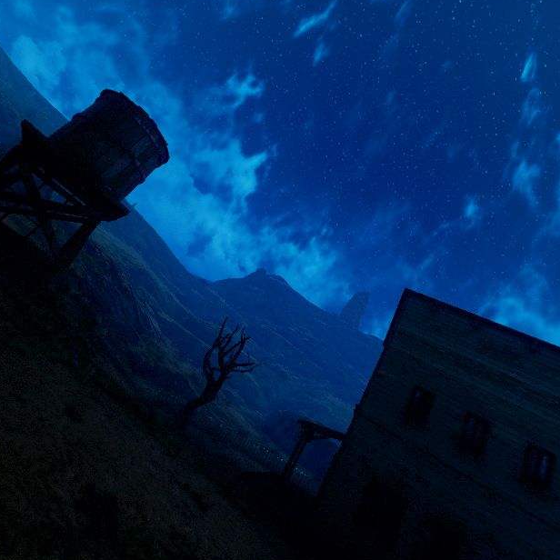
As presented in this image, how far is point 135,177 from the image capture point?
960 cm

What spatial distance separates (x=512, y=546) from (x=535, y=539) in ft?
2.49

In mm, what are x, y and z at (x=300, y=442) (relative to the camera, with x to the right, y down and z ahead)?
(1002, 7864, 14082)

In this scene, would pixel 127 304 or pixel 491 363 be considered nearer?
pixel 491 363

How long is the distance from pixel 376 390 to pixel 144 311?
30073 millimetres

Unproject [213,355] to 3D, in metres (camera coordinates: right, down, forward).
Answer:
(-12.51, 14.14, 54.93)

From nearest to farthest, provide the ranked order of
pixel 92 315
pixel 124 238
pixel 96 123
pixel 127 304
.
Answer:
pixel 96 123
pixel 92 315
pixel 127 304
pixel 124 238

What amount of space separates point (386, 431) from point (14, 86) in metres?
104

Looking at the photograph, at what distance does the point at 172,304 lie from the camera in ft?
210

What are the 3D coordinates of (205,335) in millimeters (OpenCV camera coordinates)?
(-14783, 11058, 58528)

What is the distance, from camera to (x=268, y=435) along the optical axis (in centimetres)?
4093

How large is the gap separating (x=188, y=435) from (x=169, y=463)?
9.54 meters

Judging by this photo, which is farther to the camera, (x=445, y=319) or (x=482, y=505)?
(x=445, y=319)

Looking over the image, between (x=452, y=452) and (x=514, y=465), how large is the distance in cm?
196

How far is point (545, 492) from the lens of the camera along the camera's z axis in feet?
31.1

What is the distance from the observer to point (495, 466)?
33.3ft

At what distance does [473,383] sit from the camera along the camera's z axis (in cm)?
1155

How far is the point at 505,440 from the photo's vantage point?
34.3ft

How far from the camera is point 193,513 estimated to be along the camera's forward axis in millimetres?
5810

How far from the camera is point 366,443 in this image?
11172mm

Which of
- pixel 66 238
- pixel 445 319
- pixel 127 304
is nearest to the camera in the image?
pixel 445 319

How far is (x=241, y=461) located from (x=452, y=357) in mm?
13436

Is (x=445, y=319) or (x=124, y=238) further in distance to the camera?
(x=124, y=238)
